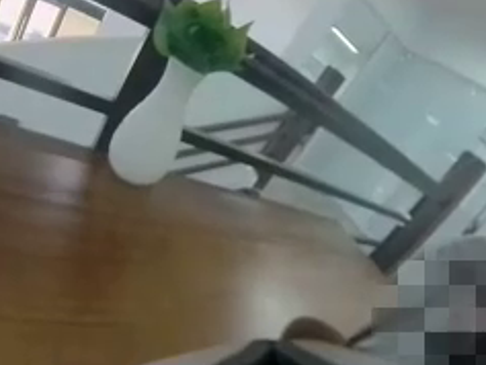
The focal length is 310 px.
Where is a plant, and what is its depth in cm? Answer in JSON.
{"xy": [191, 31], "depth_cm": 38.8}
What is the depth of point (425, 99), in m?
3.963
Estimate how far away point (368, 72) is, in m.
4.338
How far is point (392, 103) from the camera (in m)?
4.304
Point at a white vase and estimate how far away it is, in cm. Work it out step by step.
Location: (146, 142)
Edges: (132, 111), (179, 135)
Size in pixels = sqrt((179 - 132)**2 + (135 - 111)**2) = 53 px
Physical size ~ 8.3 cm
Depth = focal length * physical size / size in pixels = 310 * 8.3 / 53 = 48.5 cm
